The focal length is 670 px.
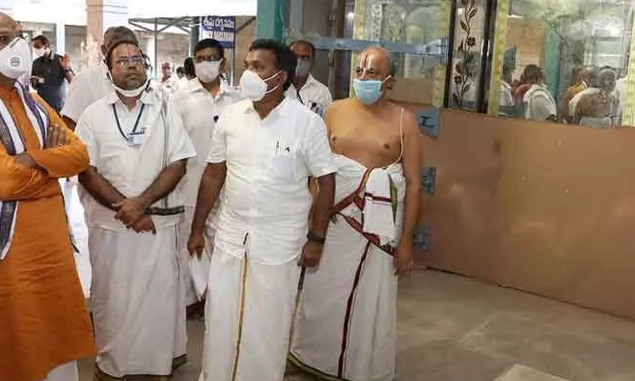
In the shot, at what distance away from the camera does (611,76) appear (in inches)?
196

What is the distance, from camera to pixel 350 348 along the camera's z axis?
344cm

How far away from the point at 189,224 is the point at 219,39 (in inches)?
148

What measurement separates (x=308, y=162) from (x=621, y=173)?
281cm

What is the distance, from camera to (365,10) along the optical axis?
542 centimetres

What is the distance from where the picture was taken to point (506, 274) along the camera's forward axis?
526 centimetres

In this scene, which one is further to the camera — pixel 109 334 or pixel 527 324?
pixel 527 324

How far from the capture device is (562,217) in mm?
4997

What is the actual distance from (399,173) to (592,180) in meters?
2.19

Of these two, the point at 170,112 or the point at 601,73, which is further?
the point at 601,73

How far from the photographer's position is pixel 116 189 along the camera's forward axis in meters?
3.17

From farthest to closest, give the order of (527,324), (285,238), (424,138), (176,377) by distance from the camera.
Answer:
1. (424,138)
2. (527,324)
3. (176,377)
4. (285,238)

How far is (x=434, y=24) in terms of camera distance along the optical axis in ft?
17.4

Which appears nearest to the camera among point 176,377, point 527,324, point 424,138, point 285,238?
point 285,238

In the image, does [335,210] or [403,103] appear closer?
[335,210]

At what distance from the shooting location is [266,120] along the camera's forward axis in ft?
9.69

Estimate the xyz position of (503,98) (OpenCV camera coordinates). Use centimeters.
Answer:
(152, -75, 547)

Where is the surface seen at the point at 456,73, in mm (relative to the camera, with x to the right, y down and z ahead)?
(1185, -993, 5657)

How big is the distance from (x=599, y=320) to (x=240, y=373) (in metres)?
2.84

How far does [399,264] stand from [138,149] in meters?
1.41

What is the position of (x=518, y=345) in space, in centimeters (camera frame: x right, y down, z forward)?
(125, 97, 420)

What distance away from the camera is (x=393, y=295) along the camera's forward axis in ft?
11.3

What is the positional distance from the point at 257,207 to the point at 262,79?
564mm
